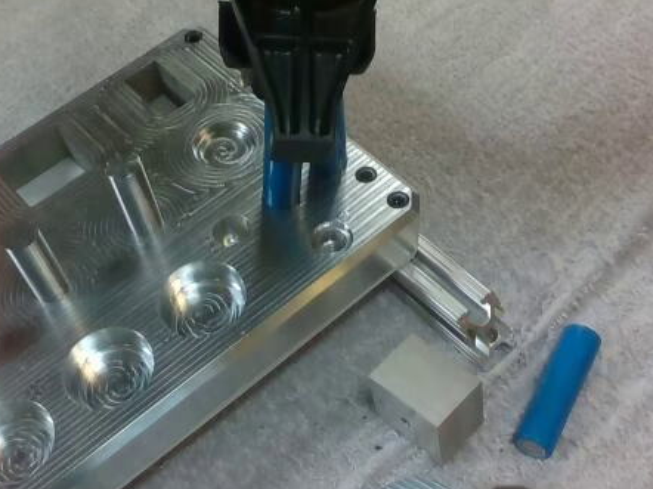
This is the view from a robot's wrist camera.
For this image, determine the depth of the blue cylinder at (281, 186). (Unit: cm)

The blue cylinder at (281, 186) lies at roughly 41.6 centimetres from the camera.

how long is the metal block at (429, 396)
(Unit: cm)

Based on the photo, the length of the metal block at (429, 396) is estimated at 5.3 centimetres.

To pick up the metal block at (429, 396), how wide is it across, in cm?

Measured across, the metal block at (429, 396) comes to 3.4 centimetres.

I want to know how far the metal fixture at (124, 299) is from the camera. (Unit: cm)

Along the camera's viewing axis, the metal fixture at (124, 299) is 41.3 centimetres out.

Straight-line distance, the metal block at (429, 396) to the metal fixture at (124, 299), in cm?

The metal block at (429, 396) and the metal fixture at (124, 299) sit about 14.3 centimetres from each other.

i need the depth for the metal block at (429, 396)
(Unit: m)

The depth of the metal block at (429, 396) is 0.386 metres.

